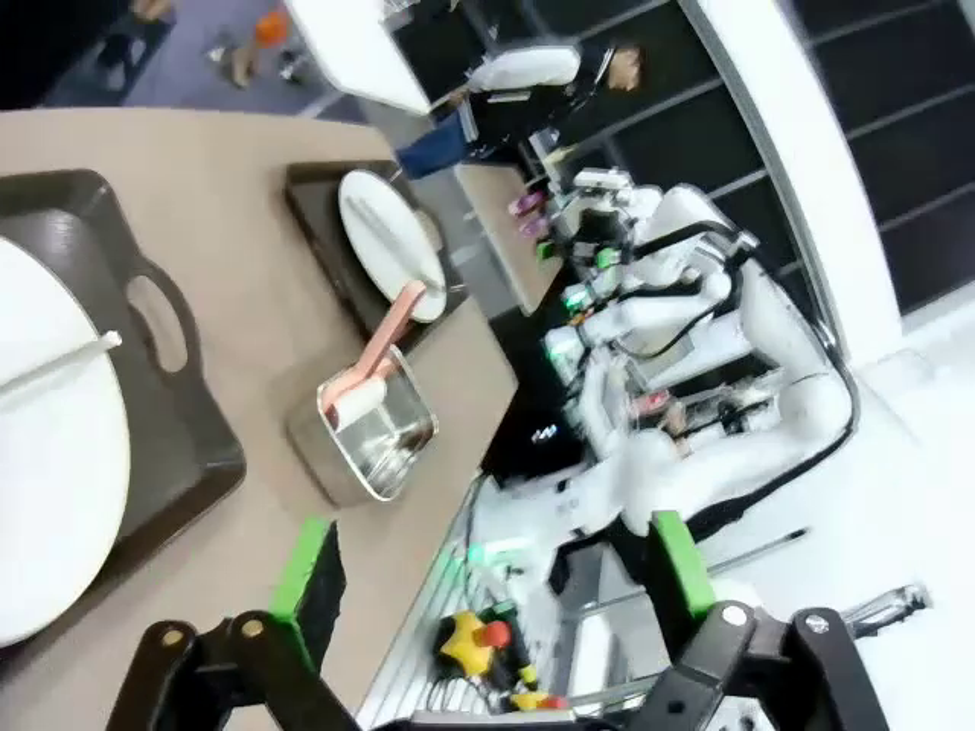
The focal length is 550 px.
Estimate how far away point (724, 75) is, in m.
3.311
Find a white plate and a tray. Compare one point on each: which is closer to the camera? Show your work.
White plate: pixel (363, 189), depth ≈ 81.1 cm
Tray: pixel (63, 217), depth ≈ 32.9 cm
Comparison: 32.9 < 81.1
Closer to the camera: tray
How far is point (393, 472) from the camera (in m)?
0.570
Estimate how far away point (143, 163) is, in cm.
42.9
